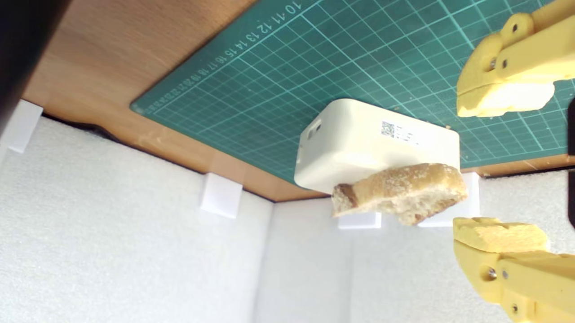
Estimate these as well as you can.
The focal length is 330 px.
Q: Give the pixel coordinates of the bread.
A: column 400, row 193
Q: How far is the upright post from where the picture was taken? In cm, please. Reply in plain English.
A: I can't see the upright post here.
